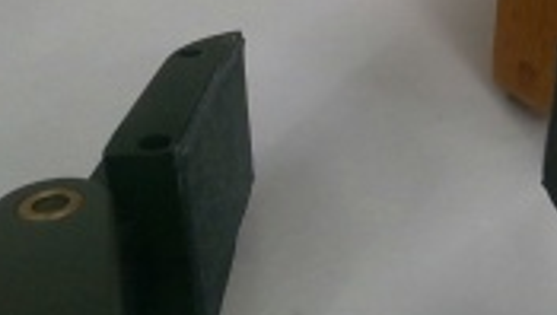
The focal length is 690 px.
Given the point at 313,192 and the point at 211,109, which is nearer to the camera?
the point at 211,109

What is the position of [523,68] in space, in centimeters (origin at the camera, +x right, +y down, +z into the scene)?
(5.0, -1.8, 13.5)

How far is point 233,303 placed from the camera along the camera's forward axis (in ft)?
0.386

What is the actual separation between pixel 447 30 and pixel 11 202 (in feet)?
0.347

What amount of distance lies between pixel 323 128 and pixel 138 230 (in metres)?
0.063

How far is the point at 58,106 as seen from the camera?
12.9 centimetres

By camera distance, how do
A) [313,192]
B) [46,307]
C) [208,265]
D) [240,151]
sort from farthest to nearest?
[313,192] → [240,151] → [208,265] → [46,307]

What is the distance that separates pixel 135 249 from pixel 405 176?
0.223ft

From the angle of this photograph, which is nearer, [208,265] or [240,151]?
[208,265]

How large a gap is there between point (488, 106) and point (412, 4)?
3.0 cm

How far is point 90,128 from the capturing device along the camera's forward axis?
5.04 inches

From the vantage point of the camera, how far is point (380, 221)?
12.8 cm

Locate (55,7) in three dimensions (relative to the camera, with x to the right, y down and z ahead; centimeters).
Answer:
(-4.3, -2.9, 13.8)

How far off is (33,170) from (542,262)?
9.4 centimetres

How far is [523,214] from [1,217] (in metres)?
0.097

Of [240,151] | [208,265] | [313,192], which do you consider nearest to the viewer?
[208,265]

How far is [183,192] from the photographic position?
76 millimetres

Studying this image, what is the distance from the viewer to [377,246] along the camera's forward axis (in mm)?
126

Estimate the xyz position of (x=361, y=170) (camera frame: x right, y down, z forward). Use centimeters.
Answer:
(1.6, 0.2, 13.2)

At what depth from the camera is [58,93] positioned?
0.427 feet

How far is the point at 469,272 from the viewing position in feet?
0.414

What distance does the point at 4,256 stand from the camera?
0.222 ft
